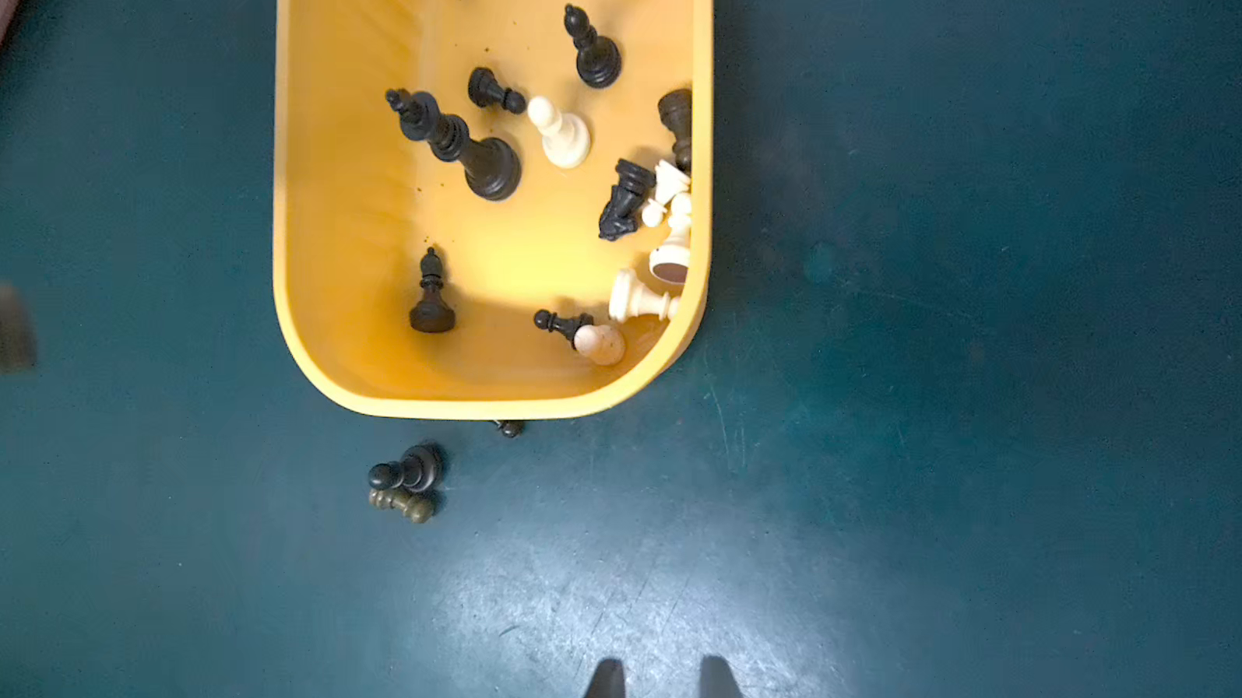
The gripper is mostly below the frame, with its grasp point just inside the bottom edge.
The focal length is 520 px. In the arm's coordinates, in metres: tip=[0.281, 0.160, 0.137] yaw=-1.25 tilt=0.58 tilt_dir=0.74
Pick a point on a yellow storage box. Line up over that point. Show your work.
Yellow storage box: pixel (373, 26)
Where the gripper would land: (725, 547)
Offset right in the image ≈ -0.148 m
Offset up in the image ≈ 0.211 m
Image right, in the arm's axes = (cos(yaw), sin(yaw)) = (cos(-1.25), sin(-1.25)) = (0.315, -0.949)
Image up, in the arm's axes = (-sin(yaw), cos(yaw)) = (0.949, 0.315)
Move = offset right × image right + offset up × image up = -0.148 × (0.315, -0.949) + 0.211 × (0.949, 0.315) = (0.154, 0.207) m
Goal = tip + move = (0.281, 0.160) + (0.154, 0.207) = (0.435, 0.367) m
Distance to move = √(0.154² + 0.207²) = 0.258 m
Lined up already (within 0.02 m)? 0.258 ≥ 0.02, so no
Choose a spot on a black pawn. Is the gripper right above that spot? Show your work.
Black pawn: pixel (596, 62)
Where the gripper would land: (725, 547)
Offset right in the image ≈ -0.052 m
Offset up in the image ≈ 0.193 m
Image right, in the arm's axes = (cos(yaw), sin(yaw)) = (cos(-1.25), sin(-1.25)) = (0.315, -0.949)
Image up, in the arm's axes = (-sin(yaw), cos(yaw)) = (0.949, 0.315)
Move = offset right × image right + offset up × image up = -0.052 × (0.315, -0.949) + 0.193 × (0.949, 0.315) = (0.167, 0.110) m
Goal = tip + move = (0.281, 0.160) + (0.167, 0.110) = (0.448, 0.270) m
Distance to move = √(0.167² + 0.110²) = 0.200 m
Lined up (within 0.02 m)? 0.200 ≥ 0.02, so no
